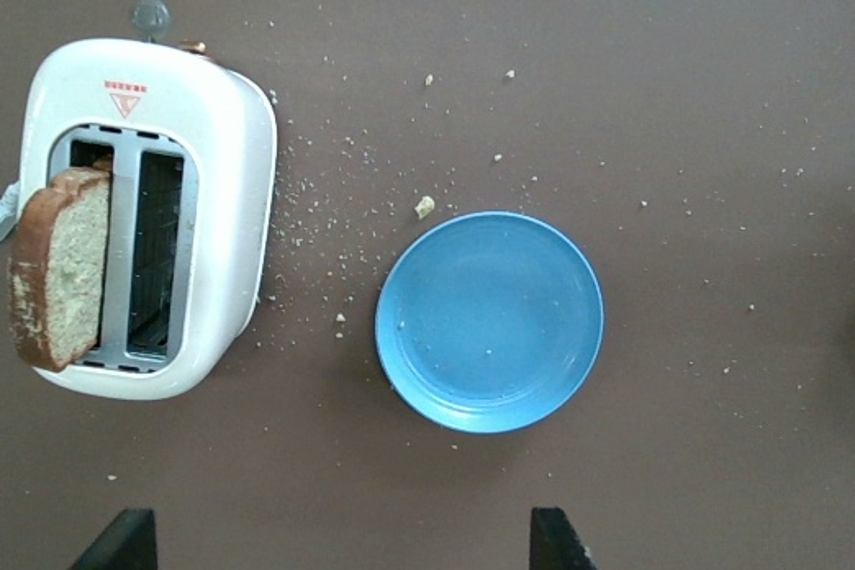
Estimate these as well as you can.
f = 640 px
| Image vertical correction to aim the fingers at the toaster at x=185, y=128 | Up |
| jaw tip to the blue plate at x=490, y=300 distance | 41 cm |
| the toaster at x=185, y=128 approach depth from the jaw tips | 22 cm |
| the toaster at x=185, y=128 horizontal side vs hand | Left |
